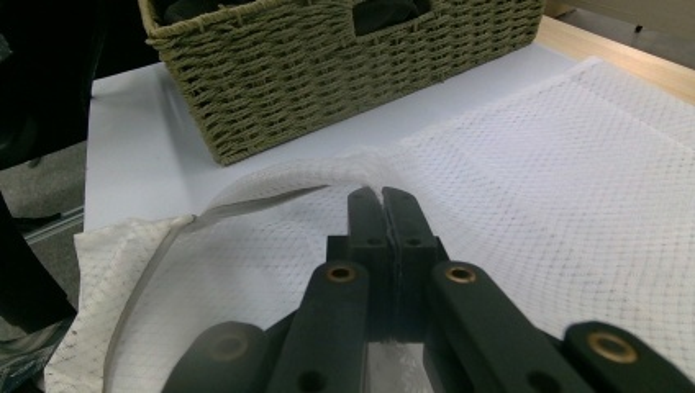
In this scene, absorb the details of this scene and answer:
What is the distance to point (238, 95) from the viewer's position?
290mm

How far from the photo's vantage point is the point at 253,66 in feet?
0.919

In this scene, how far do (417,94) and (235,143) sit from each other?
187mm

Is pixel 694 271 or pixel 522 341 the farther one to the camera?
pixel 694 271

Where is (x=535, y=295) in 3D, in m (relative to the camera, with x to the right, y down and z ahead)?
(0.110, 0.058, 0.207)

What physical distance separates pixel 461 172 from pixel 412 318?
0.219m

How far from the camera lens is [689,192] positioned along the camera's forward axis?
242mm

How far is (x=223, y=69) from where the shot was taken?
27.2 cm

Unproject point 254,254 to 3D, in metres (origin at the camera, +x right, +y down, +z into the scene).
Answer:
(-0.063, 0.040, 0.244)

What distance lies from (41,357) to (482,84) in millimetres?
489

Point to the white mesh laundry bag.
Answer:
[572,164]

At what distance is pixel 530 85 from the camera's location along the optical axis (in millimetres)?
347

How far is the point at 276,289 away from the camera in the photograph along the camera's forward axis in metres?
0.227

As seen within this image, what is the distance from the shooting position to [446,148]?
11.87 inches

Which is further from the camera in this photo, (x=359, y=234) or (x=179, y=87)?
(x=179, y=87)

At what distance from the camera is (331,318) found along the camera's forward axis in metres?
0.060

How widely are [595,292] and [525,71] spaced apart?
0.821 ft

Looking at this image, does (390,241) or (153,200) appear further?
(153,200)
